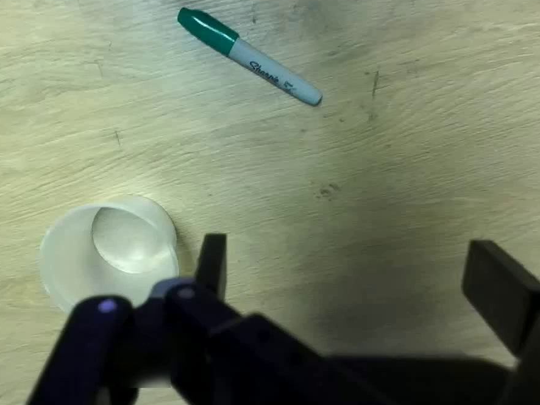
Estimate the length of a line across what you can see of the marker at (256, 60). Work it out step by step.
Actual size ≈ 13.9 cm
Edge pixels: (180, 11), (319, 101)
Size in the image = √((319 − 180)² + (101 − 11)²) = 166 px
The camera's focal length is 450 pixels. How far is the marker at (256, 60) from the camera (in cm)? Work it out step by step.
Distance = focal length × actual size ÷ size in the image = 450 × 13.9 ÷ 166 = 37.7 cm
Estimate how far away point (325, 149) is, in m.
0.42
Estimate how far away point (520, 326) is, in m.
0.13
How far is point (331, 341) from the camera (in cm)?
47.9
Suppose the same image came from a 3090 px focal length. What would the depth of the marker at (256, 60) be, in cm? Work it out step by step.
Distance = focal length × actual size ÷ size in the image = 3090 × 13.9 ÷ 166 = 258.7 cm
